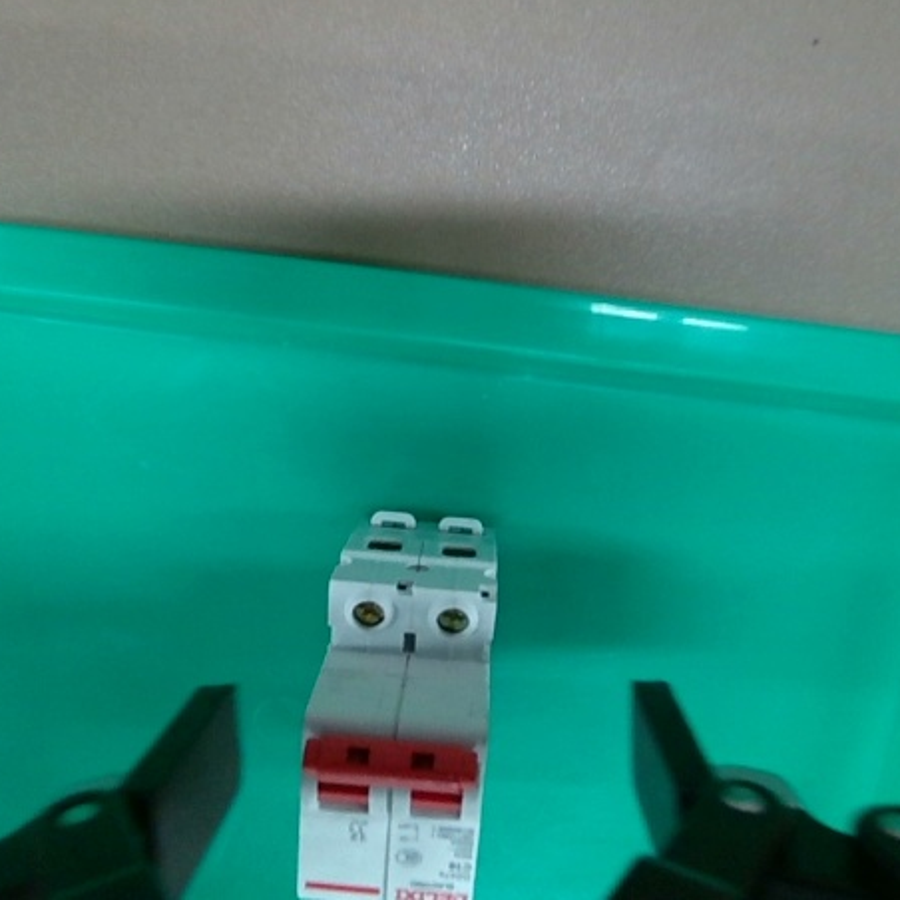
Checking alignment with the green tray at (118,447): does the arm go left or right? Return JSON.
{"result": "left"}
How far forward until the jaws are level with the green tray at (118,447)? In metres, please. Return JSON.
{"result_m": 0.044}
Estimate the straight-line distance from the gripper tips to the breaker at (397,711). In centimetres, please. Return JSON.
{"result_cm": 1.6}
